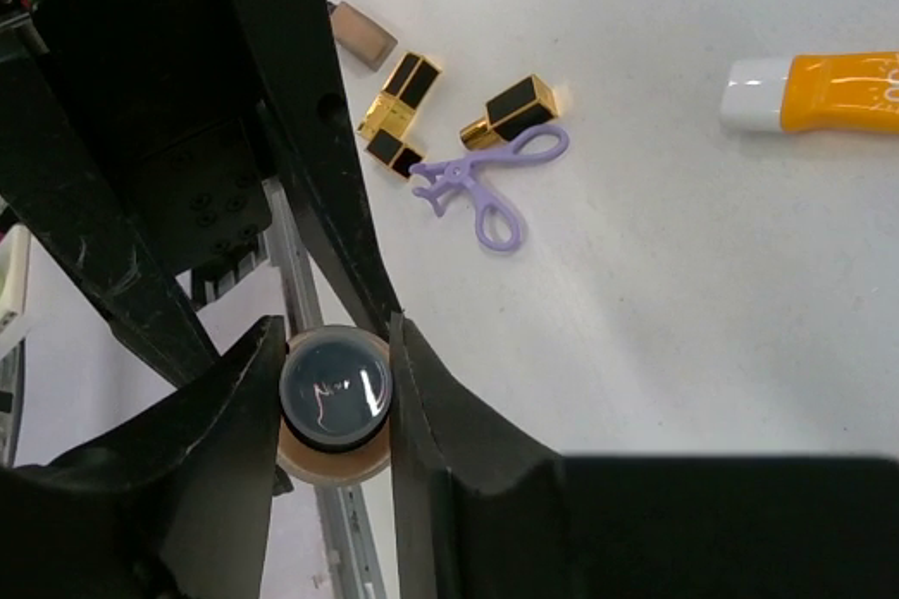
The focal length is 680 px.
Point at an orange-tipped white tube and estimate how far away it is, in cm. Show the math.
Pixel: (834, 93)
Edges: (819, 55), (819, 129)
Span in pixels = 129 - 55 = 74 px
Physical span: about 3.2 cm
Distance = focal length * physical span / span in pixels = 680 * 3.2 / 74 = 29.4 cm
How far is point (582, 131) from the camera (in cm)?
39.9
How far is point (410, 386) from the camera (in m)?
0.100
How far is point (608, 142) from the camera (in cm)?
38.5
